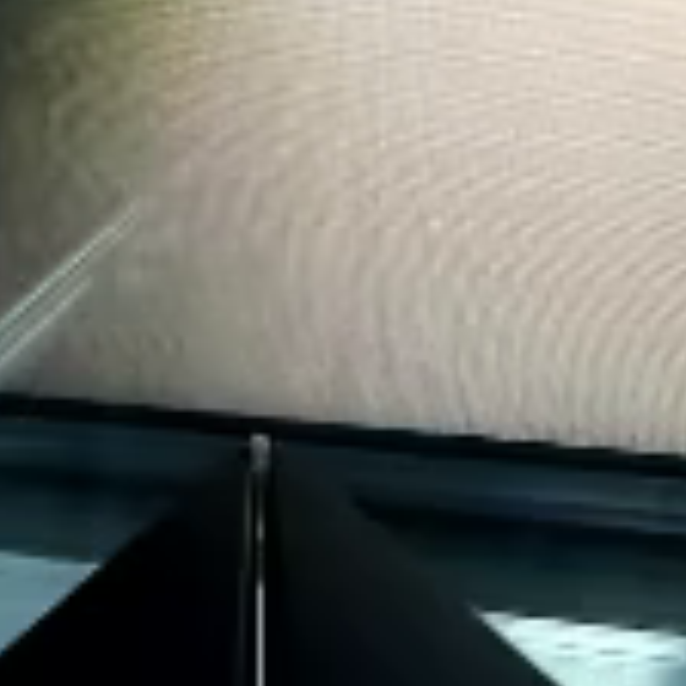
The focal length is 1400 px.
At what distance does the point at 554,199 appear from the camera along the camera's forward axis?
295 millimetres

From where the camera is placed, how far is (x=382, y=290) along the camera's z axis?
311 mm

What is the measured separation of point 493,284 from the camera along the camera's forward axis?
30.5 centimetres

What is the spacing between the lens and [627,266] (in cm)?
29.7

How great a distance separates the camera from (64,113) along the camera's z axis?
310 millimetres

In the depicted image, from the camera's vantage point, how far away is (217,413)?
1.088 feet

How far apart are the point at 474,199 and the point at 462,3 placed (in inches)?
1.63

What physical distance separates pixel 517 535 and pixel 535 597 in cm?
1.5

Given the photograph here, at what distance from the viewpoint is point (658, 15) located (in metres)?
0.276

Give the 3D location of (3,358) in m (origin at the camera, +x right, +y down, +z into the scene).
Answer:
(-0.083, 0.004, 0.339)

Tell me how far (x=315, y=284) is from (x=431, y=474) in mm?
52

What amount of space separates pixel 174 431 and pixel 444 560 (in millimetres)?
70

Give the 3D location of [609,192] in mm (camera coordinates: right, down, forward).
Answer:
(55, -31, 292)

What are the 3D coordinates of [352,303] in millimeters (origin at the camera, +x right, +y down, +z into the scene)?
(2, -9, 314)

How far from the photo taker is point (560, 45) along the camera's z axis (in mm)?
282

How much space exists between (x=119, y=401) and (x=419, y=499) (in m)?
0.075

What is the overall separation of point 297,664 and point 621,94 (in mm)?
166

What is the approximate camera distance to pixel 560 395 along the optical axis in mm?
312
